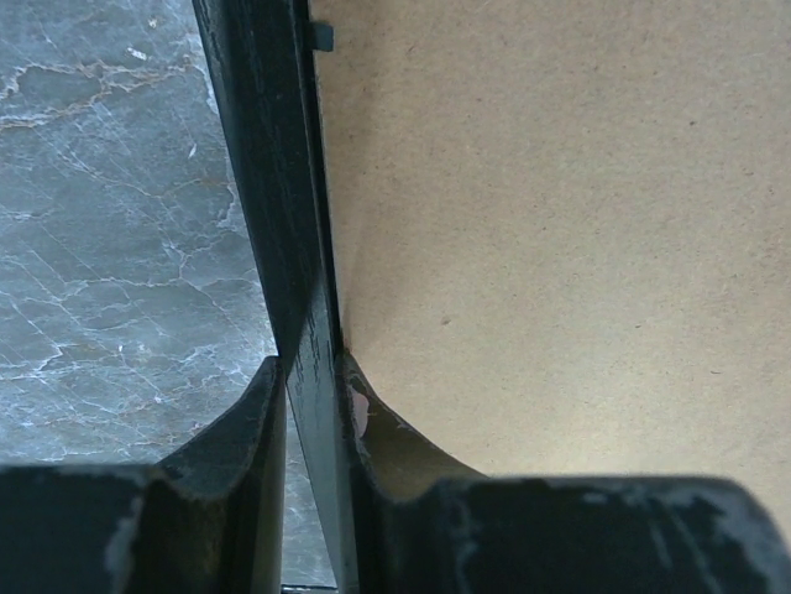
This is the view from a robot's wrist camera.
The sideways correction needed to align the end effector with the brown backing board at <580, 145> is 5 cm right.
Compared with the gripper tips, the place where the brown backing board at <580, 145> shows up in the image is higher.
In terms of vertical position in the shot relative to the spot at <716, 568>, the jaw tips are further up.
